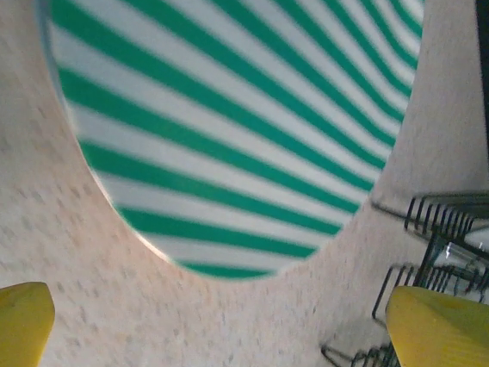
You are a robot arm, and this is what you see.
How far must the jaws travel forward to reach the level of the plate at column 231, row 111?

about 0.088m

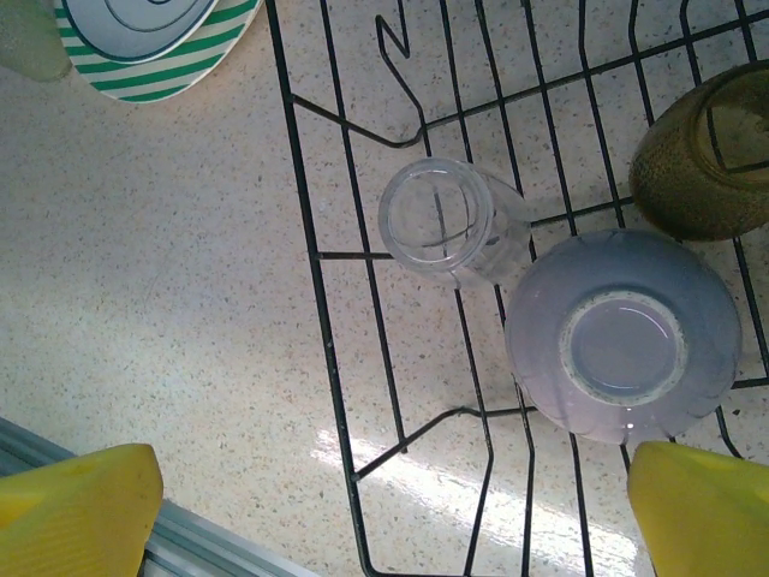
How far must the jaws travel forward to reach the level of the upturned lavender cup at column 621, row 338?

about 0.106m

